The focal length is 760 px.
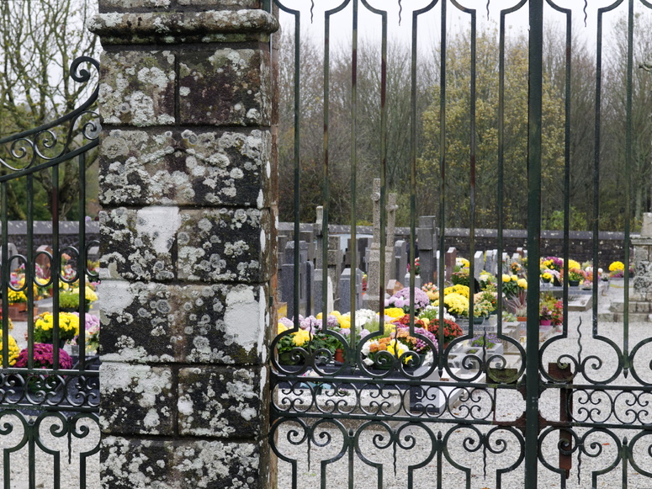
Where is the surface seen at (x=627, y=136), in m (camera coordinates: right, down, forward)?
(1.31, -0.47, 3.32)

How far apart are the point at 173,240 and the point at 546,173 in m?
22.8

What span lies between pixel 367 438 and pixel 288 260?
526 centimetres

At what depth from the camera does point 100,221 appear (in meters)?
3.35

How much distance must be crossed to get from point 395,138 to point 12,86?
10.7m

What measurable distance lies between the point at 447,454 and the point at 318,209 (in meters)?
12.6

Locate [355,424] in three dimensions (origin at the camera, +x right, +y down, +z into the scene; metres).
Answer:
(0.25, 1.51, 6.34)

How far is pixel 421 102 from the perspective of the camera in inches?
997

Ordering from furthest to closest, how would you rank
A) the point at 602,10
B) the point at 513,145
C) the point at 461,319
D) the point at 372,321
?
the point at 513,145 → the point at 461,319 → the point at 372,321 → the point at 602,10

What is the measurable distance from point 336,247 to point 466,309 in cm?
230

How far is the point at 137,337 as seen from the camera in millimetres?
3312

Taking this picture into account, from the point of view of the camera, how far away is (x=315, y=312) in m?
10.0

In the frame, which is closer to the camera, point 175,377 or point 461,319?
point 175,377

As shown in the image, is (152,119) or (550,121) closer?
(152,119)

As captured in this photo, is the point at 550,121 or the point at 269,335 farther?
the point at 550,121

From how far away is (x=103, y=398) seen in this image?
338 cm

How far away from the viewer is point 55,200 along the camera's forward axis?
3.66m

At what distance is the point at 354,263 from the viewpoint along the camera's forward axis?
135 inches

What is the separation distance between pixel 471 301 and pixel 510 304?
9312 millimetres

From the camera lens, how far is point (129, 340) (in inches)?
131

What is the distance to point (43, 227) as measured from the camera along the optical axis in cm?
1943

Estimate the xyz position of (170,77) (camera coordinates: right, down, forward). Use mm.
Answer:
(-675, -723, 3288)

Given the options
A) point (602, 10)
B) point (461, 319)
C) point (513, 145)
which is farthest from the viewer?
point (513, 145)
